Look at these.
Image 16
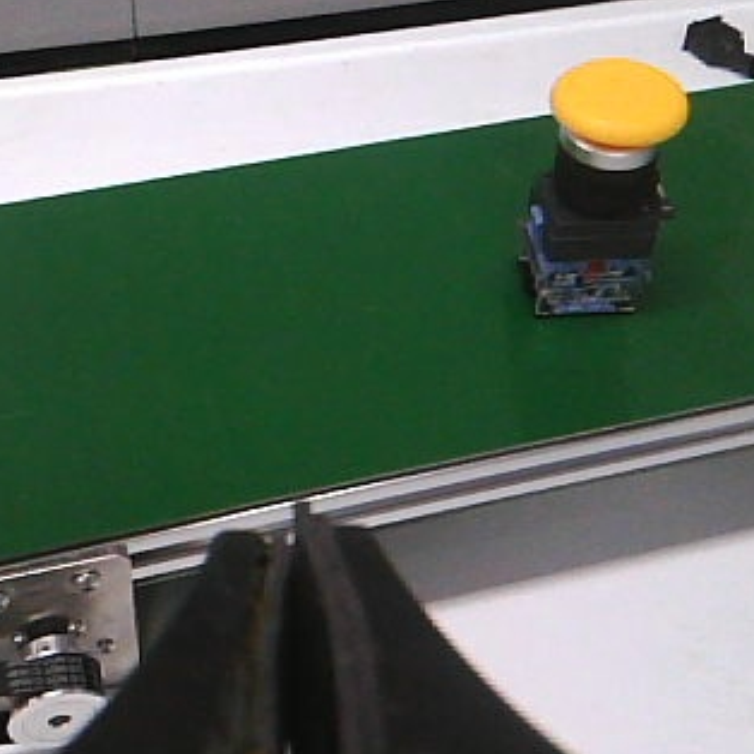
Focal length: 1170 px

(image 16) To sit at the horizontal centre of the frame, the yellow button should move left.
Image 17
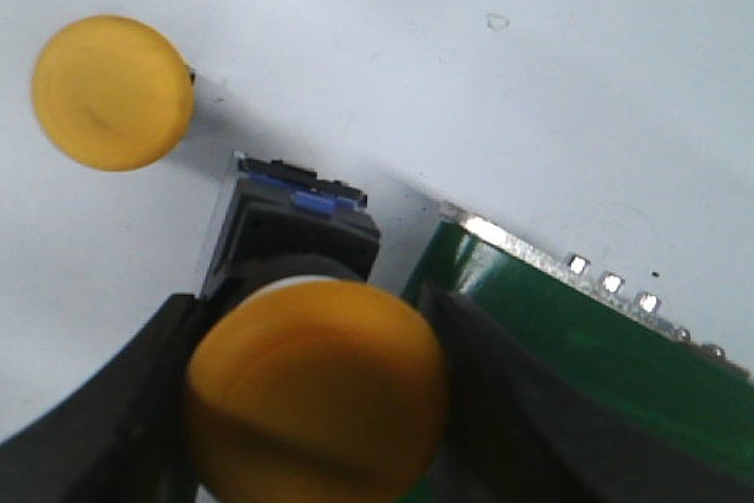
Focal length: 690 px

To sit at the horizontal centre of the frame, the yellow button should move right.
